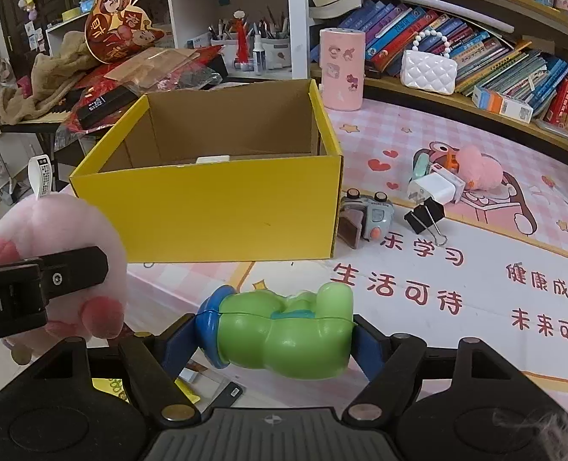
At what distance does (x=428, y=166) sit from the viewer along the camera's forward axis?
0.426m

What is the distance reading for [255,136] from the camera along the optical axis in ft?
1.511

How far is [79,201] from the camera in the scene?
0.474ft

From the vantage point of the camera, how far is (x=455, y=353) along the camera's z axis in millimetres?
80

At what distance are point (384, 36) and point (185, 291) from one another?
715 mm

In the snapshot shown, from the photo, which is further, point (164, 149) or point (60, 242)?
point (164, 149)

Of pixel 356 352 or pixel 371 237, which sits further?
pixel 371 237

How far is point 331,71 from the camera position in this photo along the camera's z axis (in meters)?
0.569

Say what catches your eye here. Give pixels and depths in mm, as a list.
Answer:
- yellow box (214, 218): 281 mm
- white charger (432, 188): 375 mm
- pink fluffy toy (479, 171): 387 mm
- black binder clip (425, 218): 337 mm
- small grey gadget (372, 218): 323 mm

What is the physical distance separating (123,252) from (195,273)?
15.9 cm

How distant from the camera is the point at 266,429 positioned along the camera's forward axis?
5.1 cm

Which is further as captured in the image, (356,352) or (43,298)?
(356,352)

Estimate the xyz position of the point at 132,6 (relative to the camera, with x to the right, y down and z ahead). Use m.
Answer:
(-0.436, -0.672, 0.687)

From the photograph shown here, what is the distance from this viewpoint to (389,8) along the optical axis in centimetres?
58.8

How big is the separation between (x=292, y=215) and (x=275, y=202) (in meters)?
0.020

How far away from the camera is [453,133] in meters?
0.565

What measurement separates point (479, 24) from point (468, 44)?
6.2 centimetres

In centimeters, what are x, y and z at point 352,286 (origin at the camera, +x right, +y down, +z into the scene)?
(6.7, 5.4, 30.3)
